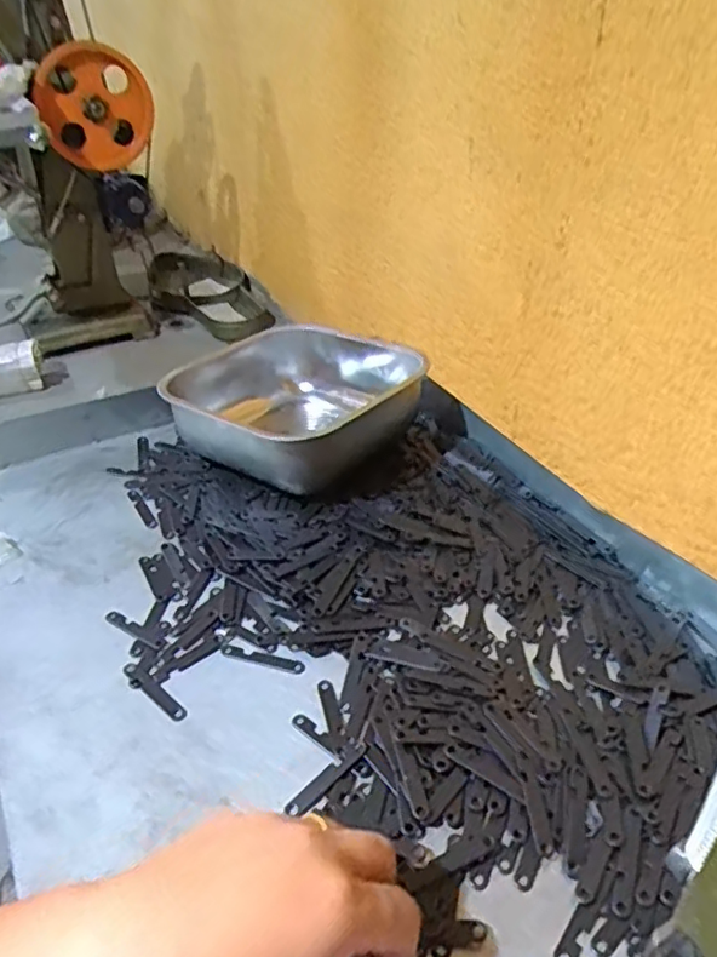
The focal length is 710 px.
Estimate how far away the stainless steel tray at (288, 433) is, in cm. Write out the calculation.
Opposite edges: (197, 453), (422, 355)
Actual span ~ 20.6 cm
Span in pixels = sqrt((422 - 197)**2 + (453 - 355)**2) = 245 px
Depth = focal length * actual span / span in pixels = 710 * 20.6 / 245 = 59.7 cm
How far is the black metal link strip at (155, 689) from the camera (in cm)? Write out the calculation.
Opposite edges: (125, 666), (181, 721)
Actual span ~ 4.4 cm
Span in pixels = sqrt((181 - 125)**2 + (721 - 666)**2) = 78 px
Depth = focal length * actual span / span in pixels = 710 * 4.4 / 78 = 40.1 cm
